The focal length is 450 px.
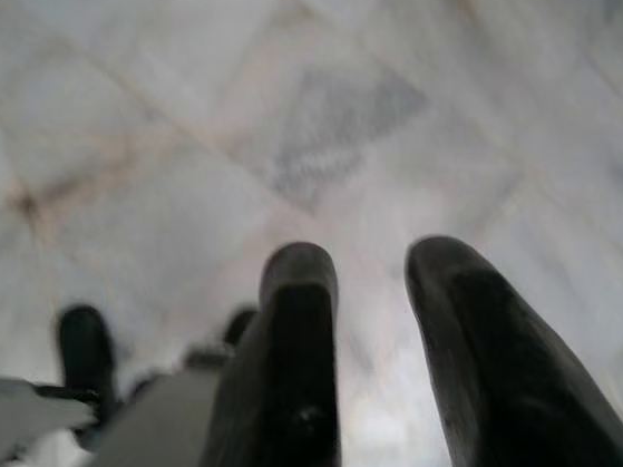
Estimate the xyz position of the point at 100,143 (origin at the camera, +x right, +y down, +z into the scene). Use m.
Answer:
(-0.302, -0.129, 0.647)

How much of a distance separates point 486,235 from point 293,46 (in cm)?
40.0

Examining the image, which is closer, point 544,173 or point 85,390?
point 85,390

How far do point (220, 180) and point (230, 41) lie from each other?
20.5 centimetres

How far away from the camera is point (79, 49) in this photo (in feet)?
2.149

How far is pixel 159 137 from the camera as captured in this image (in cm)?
65.1

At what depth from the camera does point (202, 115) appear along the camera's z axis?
655 millimetres

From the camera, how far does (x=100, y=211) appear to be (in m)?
0.641

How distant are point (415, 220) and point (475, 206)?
0.307 feet

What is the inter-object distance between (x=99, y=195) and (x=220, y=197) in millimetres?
171

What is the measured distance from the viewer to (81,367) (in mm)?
602

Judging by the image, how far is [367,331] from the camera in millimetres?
650

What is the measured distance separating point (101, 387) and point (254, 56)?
0.511m

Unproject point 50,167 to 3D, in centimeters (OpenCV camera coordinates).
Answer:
(-37.2, -9.4, 64.2)

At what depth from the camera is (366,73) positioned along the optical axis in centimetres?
66.7

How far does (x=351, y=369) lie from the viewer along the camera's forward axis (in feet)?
2.120

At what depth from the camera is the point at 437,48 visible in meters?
0.673

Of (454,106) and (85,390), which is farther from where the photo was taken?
(454,106)

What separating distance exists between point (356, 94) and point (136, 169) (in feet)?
1.108

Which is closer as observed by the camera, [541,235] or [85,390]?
[85,390]

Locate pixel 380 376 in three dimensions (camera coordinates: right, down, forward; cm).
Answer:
(10.0, 20.7, 64.6)
